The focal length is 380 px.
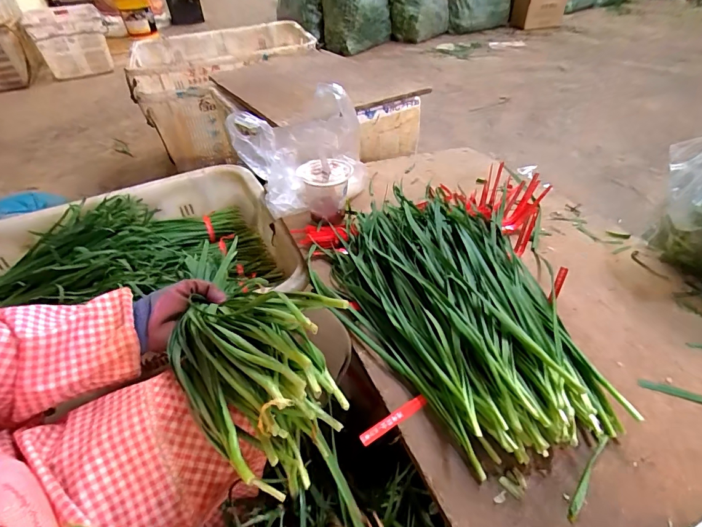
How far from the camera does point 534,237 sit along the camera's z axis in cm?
61.4

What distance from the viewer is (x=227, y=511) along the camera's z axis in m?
0.474

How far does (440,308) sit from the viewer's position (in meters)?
0.447

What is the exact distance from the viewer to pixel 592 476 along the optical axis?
35.1 centimetres

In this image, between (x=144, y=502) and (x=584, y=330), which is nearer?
(x=144, y=502)

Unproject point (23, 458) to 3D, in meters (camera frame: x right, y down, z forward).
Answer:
(-0.292, 0.173, 0.342)

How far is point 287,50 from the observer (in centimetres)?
137.3

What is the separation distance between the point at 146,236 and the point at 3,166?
1627 millimetres

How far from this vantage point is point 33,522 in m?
0.289

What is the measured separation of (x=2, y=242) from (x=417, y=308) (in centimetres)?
83.2

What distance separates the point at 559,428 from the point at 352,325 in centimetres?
24.8

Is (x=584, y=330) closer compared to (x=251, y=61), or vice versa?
(x=584, y=330)

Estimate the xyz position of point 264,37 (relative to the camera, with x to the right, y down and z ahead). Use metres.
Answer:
(-0.381, -0.992, 1.691)

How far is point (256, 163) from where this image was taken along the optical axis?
2.374 ft

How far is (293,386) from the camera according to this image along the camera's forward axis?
27.5cm

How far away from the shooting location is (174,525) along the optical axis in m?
0.341

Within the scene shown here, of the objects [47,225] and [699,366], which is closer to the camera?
[699,366]

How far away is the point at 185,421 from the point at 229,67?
130.8cm

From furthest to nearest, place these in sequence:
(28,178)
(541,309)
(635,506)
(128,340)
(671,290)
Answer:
(28,178)
(671,290)
(541,309)
(128,340)
(635,506)

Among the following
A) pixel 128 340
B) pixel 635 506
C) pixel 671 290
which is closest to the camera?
pixel 635 506

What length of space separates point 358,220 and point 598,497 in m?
0.461

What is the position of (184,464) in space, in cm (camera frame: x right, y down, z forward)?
(-15.2, 18.3, 35.0)

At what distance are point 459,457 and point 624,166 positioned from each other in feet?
5.290
